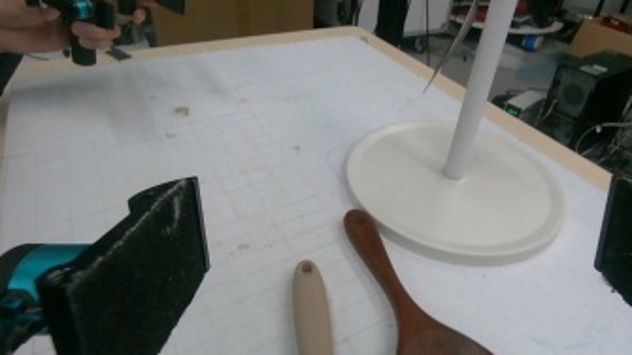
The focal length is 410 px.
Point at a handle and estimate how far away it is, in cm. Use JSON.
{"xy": [310, 303], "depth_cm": 26.3}
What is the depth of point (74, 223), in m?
0.324
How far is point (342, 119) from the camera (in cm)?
48.9
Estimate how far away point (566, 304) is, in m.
0.295
